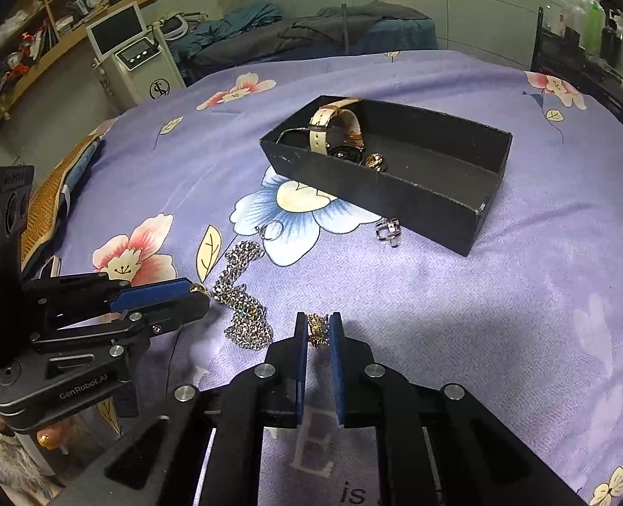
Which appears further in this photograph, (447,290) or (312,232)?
(312,232)

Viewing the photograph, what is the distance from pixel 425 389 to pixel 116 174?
528mm

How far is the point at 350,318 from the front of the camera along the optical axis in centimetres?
14.6

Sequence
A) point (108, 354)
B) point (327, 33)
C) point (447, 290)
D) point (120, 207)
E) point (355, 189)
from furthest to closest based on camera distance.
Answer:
point (327, 33) → point (120, 207) → point (355, 189) → point (447, 290) → point (108, 354)

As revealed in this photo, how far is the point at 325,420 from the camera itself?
115 mm

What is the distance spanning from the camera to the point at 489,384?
0.320 feet

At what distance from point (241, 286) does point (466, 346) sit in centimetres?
15.0

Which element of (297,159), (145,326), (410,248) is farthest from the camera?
(297,159)

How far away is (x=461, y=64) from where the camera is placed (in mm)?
289

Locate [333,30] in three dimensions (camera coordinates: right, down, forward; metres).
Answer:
(0.070, -0.743, 0.630)

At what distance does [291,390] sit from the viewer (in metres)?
0.074

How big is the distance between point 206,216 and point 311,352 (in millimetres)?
174

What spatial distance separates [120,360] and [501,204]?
0.246 m

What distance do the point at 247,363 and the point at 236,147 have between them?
9.97 inches

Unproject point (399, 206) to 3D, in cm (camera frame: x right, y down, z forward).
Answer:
(5.6, -3.0, 15.9)

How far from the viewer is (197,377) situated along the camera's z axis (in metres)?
0.146

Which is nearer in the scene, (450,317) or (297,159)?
(450,317)

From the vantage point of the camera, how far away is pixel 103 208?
31.7 cm

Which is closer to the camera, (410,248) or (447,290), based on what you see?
(447,290)

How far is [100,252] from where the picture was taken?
25.0 cm

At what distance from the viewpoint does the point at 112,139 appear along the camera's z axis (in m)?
0.485

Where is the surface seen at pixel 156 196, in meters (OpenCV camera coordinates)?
(-0.202, -0.074, 0.292)

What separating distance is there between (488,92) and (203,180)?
393mm
